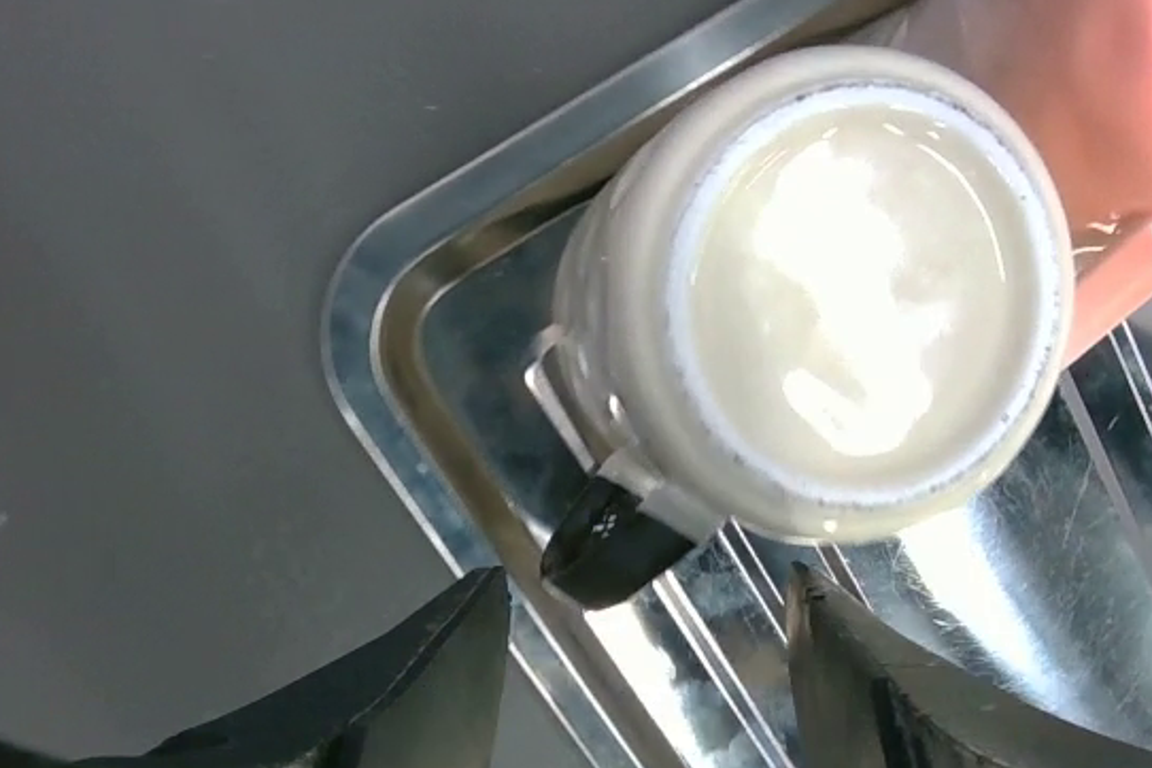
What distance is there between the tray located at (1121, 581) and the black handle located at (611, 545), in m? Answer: 0.183
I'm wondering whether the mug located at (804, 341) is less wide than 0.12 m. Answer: yes
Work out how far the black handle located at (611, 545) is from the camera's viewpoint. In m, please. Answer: 0.159
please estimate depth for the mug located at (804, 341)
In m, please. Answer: 0.133
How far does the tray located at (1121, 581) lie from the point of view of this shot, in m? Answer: 0.255
